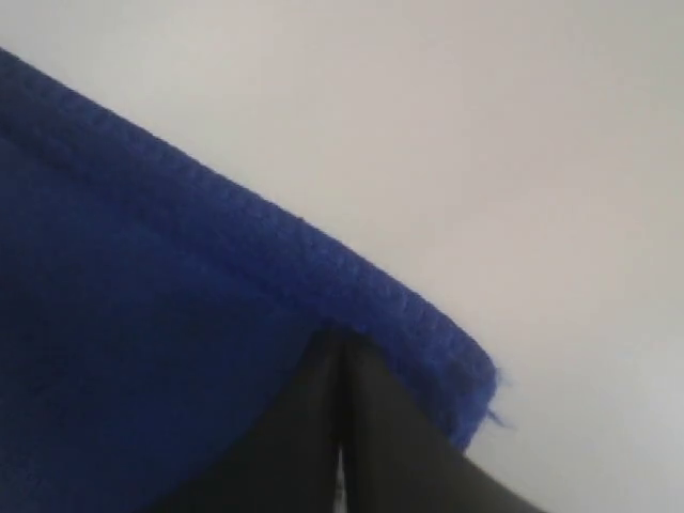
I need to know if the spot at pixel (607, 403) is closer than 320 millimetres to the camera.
yep

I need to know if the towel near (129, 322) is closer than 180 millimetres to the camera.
yep

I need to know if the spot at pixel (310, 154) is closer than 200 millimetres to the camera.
yep

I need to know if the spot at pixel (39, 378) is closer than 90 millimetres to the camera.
nope

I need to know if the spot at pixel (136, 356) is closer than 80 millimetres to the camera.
nope

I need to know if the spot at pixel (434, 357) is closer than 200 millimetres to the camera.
yep

